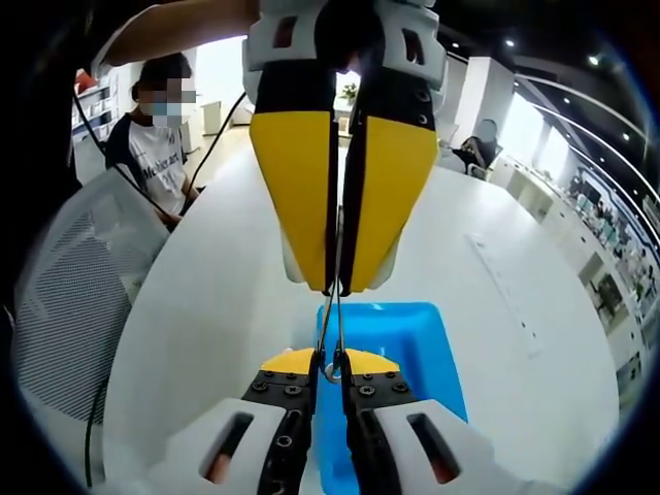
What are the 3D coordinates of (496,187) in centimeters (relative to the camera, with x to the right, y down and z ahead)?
(77.4, -30.8, 78.1)

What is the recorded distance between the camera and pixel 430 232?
15.47 inches

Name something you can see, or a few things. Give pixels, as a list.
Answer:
- washer (332, 367)
- tweezers (332, 299)

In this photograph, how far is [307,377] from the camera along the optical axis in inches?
3.05

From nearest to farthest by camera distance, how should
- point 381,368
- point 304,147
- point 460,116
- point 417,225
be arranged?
point 304,147
point 381,368
point 417,225
point 460,116

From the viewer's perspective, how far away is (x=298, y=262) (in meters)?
0.055

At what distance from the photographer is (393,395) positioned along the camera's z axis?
6.5 cm

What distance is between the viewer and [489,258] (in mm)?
363

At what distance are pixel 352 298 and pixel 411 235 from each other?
187 mm

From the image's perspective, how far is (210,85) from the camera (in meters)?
2.690

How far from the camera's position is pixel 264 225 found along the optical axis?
0.343m

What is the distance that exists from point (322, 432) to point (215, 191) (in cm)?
46.0

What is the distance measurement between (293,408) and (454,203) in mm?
603

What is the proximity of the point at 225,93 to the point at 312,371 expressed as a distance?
4.673m

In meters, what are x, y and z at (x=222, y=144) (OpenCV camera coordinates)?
(-1.741, -1.706, 2.841)

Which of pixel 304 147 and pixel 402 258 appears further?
pixel 402 258

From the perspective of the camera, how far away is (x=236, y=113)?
3511mm

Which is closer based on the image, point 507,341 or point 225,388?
point 225,388
